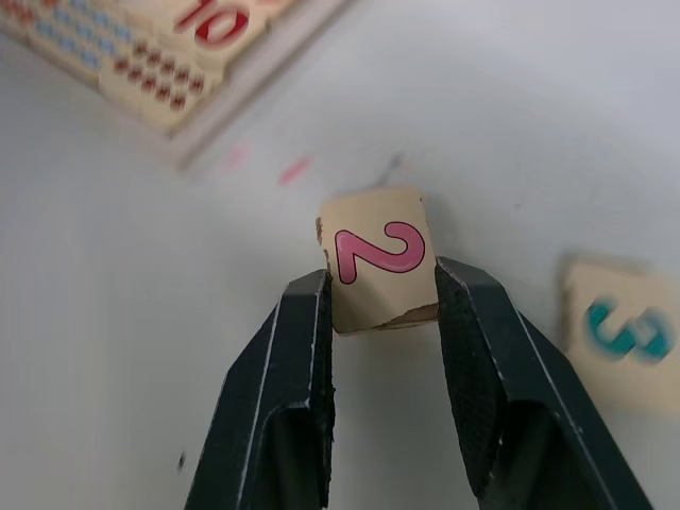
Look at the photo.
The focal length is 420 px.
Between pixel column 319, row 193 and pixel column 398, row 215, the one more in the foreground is pixel column 398, row 215.
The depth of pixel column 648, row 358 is 0.100 metres.
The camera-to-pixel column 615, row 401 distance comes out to 0.097 metres.
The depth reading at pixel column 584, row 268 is 0.111 metres.
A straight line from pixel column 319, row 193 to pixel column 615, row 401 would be 0.093 metres long.
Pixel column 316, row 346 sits 0.066 metres from the camera.
